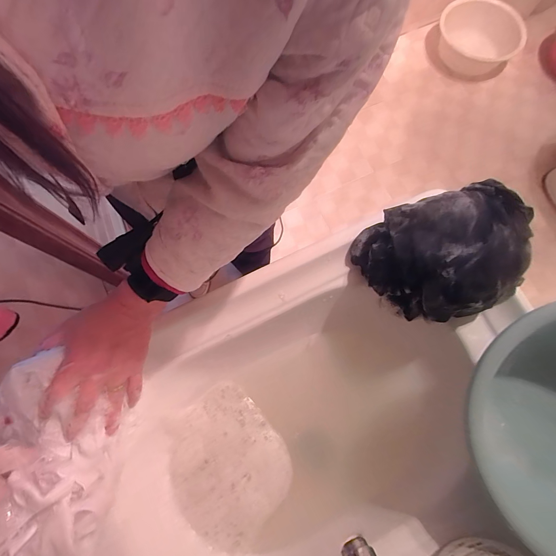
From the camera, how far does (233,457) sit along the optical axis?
0.450 meters

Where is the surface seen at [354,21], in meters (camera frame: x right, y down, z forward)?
(0.035, -0.117, 0.144)

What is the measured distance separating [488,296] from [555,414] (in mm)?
182

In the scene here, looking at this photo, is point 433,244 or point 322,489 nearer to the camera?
point 433,244

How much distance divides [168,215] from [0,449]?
0.878 ft

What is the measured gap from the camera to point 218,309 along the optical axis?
41.8 centimetres

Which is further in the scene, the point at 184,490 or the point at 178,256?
the point at 184,490

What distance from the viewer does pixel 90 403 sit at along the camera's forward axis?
1.131 ft

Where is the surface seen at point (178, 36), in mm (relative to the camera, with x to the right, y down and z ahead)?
(-48, -115, 150)

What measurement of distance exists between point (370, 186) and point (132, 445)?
51.19 inches

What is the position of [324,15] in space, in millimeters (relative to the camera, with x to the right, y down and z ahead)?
(21, -118, 142)

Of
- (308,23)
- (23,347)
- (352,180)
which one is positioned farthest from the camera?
(352,180)

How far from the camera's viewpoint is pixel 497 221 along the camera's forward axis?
0.357 m

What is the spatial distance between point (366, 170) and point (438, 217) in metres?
1.158

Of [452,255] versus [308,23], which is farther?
[452,255]

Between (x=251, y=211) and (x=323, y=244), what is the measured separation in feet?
0.573

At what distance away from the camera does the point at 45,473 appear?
0.339 metres

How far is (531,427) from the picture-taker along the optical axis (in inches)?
15.04

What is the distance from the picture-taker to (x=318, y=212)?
1.344 meters

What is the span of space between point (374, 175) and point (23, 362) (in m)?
1.393

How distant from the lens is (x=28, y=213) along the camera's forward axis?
599mm

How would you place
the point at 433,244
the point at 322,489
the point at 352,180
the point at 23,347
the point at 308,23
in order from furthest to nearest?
the point at 352,180, the point at 23,347, the point at 322,489, the point at 433,244, the point at 308,23

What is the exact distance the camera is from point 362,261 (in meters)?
0.423
